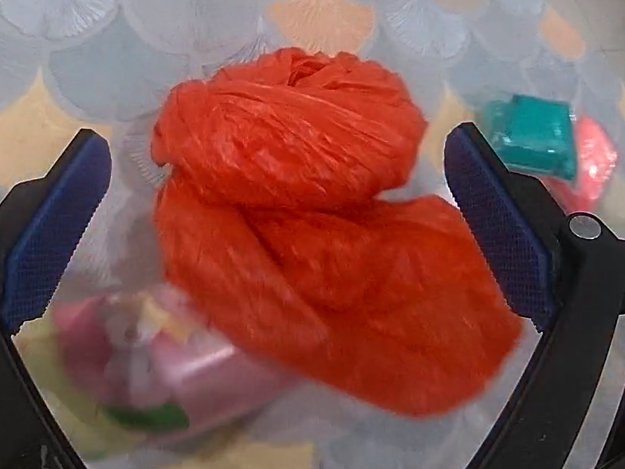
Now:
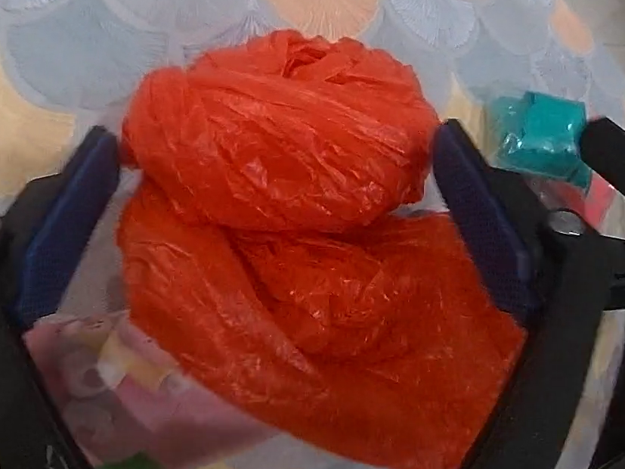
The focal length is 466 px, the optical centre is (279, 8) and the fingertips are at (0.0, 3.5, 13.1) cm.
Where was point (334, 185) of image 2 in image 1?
[327, 167]
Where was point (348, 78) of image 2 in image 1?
[341, 84]
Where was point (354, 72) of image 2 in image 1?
[347, 79]
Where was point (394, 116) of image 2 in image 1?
[379, 114]
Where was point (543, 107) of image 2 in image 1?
[528, 108]
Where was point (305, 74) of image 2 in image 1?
[306, 83]
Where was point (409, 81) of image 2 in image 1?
[395, 85]
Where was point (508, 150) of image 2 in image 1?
[496, 148]
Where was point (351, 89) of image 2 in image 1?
[344, 93]
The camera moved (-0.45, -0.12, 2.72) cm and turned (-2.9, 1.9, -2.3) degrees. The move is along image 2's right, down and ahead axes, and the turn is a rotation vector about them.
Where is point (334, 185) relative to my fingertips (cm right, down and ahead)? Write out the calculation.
In image 1: (327, 167)
Lens distortion: small
Corrected for the turn = (327, 167) rotated by (2.9, -1.9, 2.3) degrees = (305, 142)
Shift in y = 142 - 185 = -43 px
Pixels from centre = 142 - 8 = 134 px
Depth = (focal length * move down - pixels from centre * move ahead) / shift = (466 * (-0.12) - 134 * 2.72) / (-43) = (-55.92 - 364.48) / (-43) = -420.4 / (-43) = 9.8 cm
Right of the camera ~ 1.2 cm
Down from the camera ~ 3.9 cm
From the fingertips = (right, down, depth) - fingertips = (1.2, 3.9, 9.8) - (0.0, 3.5, 13.1) = (1.2, 0.4, -3.3) cm
Between the fingers? maybe
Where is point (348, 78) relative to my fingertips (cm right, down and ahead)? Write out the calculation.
In image 1: (341, 84)
Lens distortion: small
Corrected for the turn = (341, 84) rotated by (2.9, -1.9, 2.3) degrees = (322, 62)
Shift in x = 322 - 348 = -26 px
Pixels from centre = 322 - 279 = 43 px
Depth = (focal length * move right - pixels from centre * move ahead) / shift = (466 * (-0.45) - 43 * 2.72) / (-26) = (-209.7 - 116.96) / (-26) = -326.66 / (-26) = 12.6 cm
Right of the camera = (x - centre x) * depth / focal length = (348 - 279) * 12.6 / 466 = 1.9 cm
Down from the camera = (y - centre y) * depth / focal length = (78 - 8) * 12.6 / 466 = 1.9 cm
From the fingertips = (right, down, depth) - fingertips = (1.9, 1.9, 12.6) - (0.0, 3.5, 13.1) = (1.9, -1.6, -0.5) cm
Between the fingers? maybe
